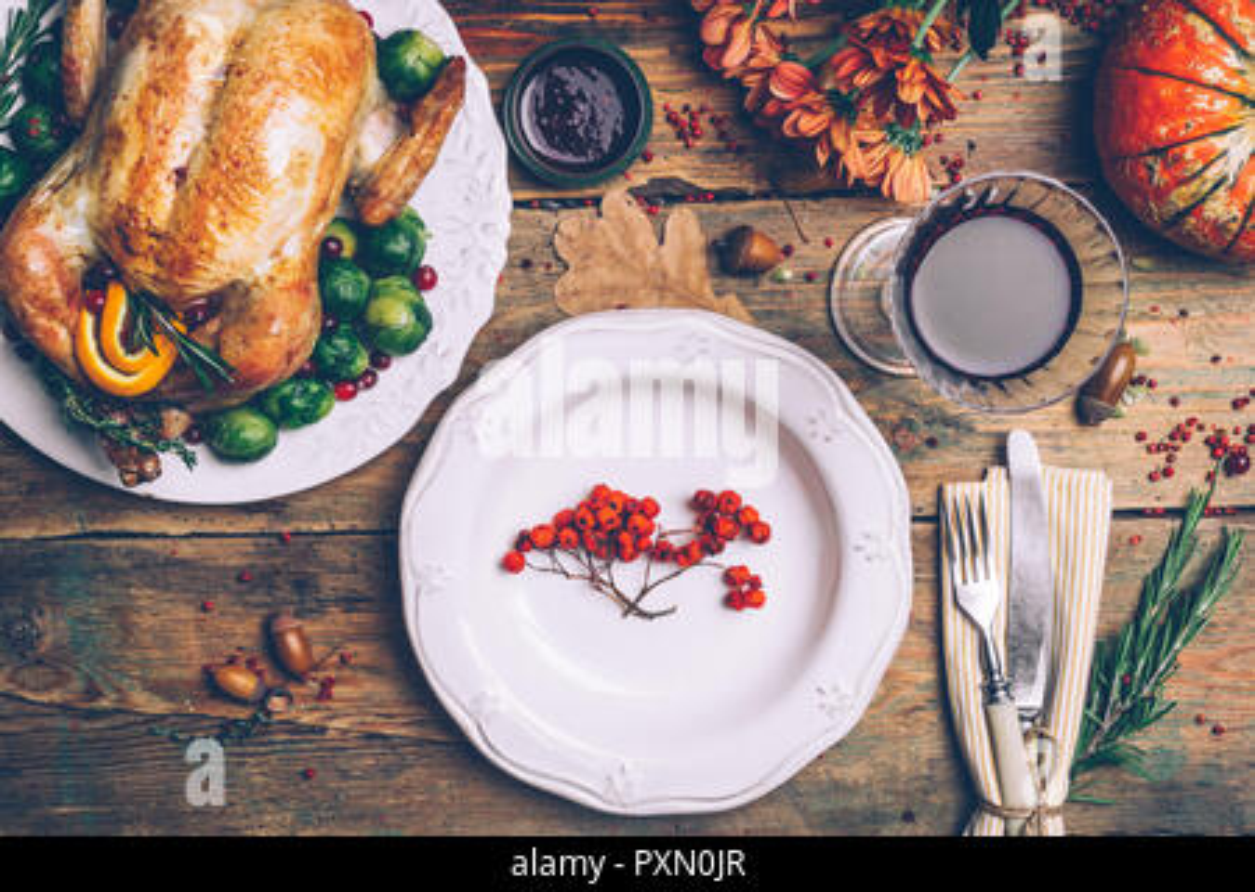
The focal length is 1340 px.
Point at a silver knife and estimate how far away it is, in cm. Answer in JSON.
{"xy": [1027, 581], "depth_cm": 70.2}
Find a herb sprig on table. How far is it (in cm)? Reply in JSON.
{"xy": [1153, 648], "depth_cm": 72.2}
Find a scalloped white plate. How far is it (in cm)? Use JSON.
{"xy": [684, 662], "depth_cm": 72.1}
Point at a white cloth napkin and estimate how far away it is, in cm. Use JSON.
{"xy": [1069, 631], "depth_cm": 70.8}
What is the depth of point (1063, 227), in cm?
64.8
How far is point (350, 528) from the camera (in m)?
0.72
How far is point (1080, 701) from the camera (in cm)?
70.6
